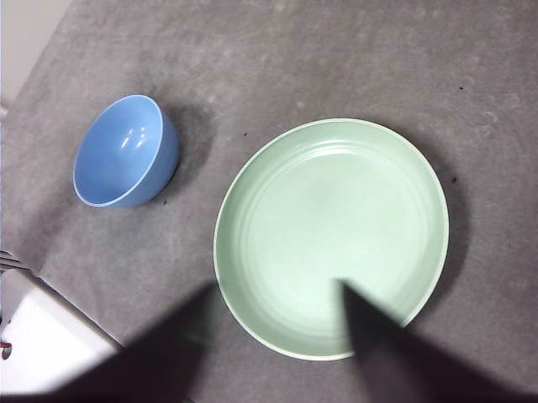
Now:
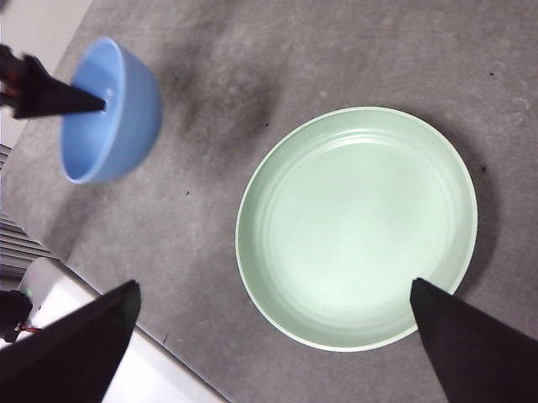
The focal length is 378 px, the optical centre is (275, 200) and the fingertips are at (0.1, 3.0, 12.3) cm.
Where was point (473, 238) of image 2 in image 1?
[445, 246]
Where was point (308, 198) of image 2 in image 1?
[286, 207]
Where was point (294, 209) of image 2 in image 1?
[272, 218]
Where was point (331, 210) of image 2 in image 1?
[308, 218]
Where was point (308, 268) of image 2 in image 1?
[285, 276]
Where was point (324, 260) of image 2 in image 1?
[301, 268]
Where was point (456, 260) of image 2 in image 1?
[429, 267]
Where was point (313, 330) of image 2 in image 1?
[290, 339]
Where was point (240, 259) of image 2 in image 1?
[218, 267]
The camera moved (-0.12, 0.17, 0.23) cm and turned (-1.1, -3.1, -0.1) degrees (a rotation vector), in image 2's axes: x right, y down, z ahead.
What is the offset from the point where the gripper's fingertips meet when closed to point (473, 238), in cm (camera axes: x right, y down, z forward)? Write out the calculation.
In image 1: (445, 246)
Lens distortion: small
Without the rotation = (445, 246) rotated by (1.1, 3.1, 0.1) degrees = (470, 240)
Shift in x = 470 - 473 = -3 px, too small to triangulate
Depth ≈ 25.1 cm
Right of the camera = (x - centre x) * depth / focal length = (473 - 275) * 25.1 / 378 = 13.1 cm
Down from the camera = (y - centre y) * depth / focal length = (238 - 200) * 25.1 / 378 = 2.5 cm
Offset = (right, down, depth) - fingertips = (13.1, 2.5, 25.1) - (0.1, 3.0, 12.3) = (13.0, -0.5, 12.8) cm
Is that point where the fingertips would close? no
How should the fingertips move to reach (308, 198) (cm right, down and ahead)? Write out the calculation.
In image 1: (286, 207)
Lens distortion: small
Without the rotation = (286, 207) rotated by (1.1, 3.1, 0.1) degrees = (307, 200)
Shift in y = 200 - 198 = 2 px, too small to triangulate
Depth ≈ 34.8 cm
Right of the camera = (x - centre x) * depth / focal length = (308 - 275) * 34.8 / 378 = 3.0 cm
Down from the camera = (y - centre y) * depth / focal length = (198 - 200) * 34.8 / 378 = -0.2 cm
Offset = (right, down, depth) - fingertips = (3.0, -0.2, 34.8) - (0.1, 3.0, 12.3) = (2.9, -3.2, 22.5) cm
Is that point where the fingertips would close? no
